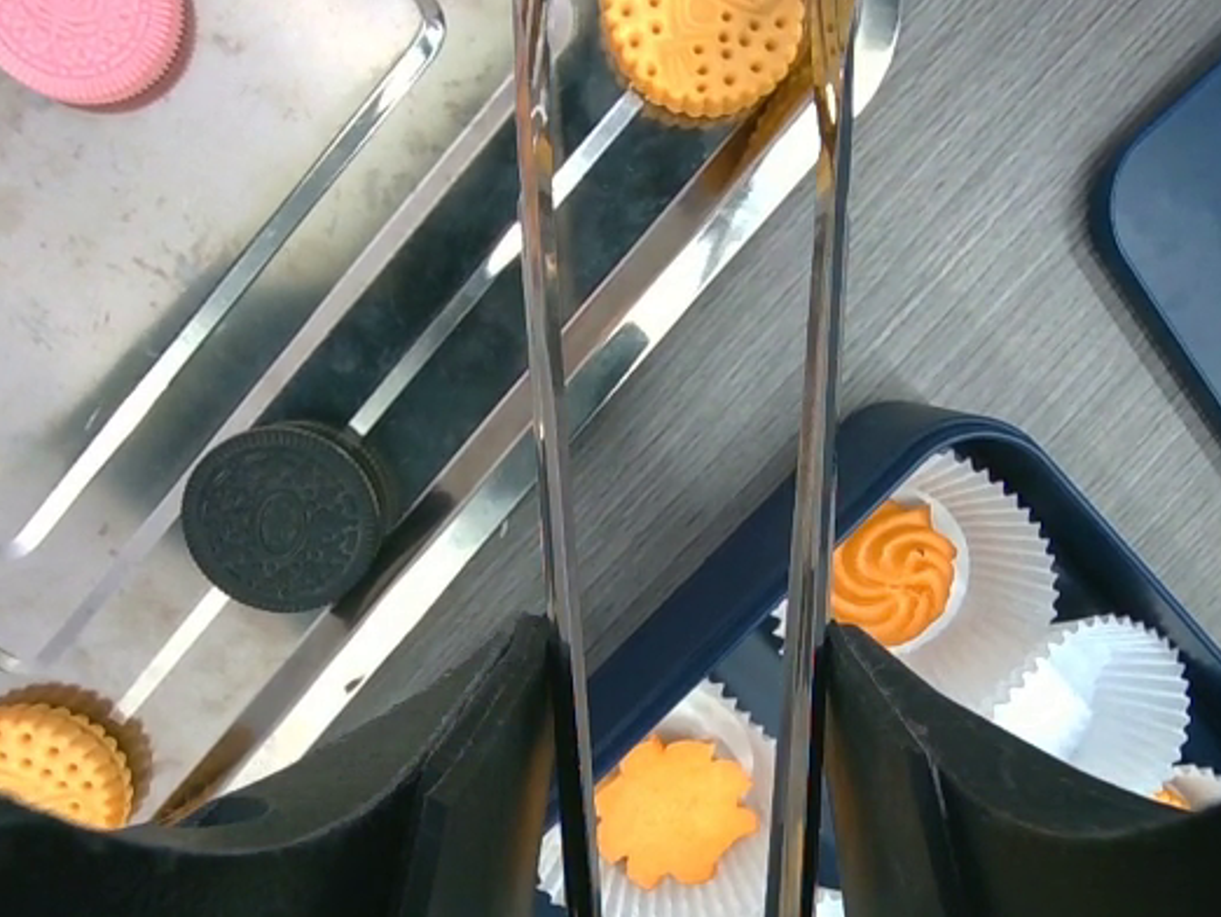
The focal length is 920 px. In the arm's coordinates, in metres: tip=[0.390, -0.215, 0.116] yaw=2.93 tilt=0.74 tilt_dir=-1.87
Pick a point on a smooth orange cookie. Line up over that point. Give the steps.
Smooth orange cookie: at (670, 810)
Going straight down, the gripper lands at: (658, 540)
Offset right in the image ≈ 0.002 m
Offset up in the image ≈ -0.070 m
Image right, in the arm's axes = (cos(yaw), sin(yaw)) = (cos(2.93), sin(2.93)) = (-0.978, 0.210)
Image up, in the arm's axes = (-sin(yaw), cos(yaw)) = (-0.210, -0.978)
Move = offset right × image right + offset up × image up = 0.002 × (-0.978, 0.210) + (-0.070) × (-0.210, -0.978) = (0.013, 0.069) m
Target = tip + move = (0.390, -0.215) + (0.013, 0.069) = (0.403, -0.146) m
Length of the move = √(0.013² + 0.069²) = 0.070 m
Lined up already (within 0.02 m)? 0.070 ≥ 0.02, so no
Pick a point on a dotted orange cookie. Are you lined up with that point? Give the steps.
Dotted orange cookie: at (700, 29)
Going straight down, the gripper lands at: (658, 540)
Offset right in the image ≈ 0.009 m
Offset up in the image ≈ 0.123 m
Image right, in the arm's axes = (cos(yaw), sin(yaw)) = (cos(2.93), sin(2.93)) = (-0.978, 0.210)
Image up, in the arm's axes = (-sin(yaw), cos(yaw)) = (-0.210, -0.978)
Move = offset right × image right + offset up × image up = 0.009 × (-0.978, 0.210) + 0.123 × (-0.210, -0.978) = (-0.035, -0.118) m
Target = tip + move = (0.390, -0.215) + (-0.035, -0.118) = (0.355, -0.333) m
Length of the move = √((-0.035)² + (-0.118)²) = 0.123 m
Lined up (within 0.02 m)? 0.123 ≥ 0.02, so no
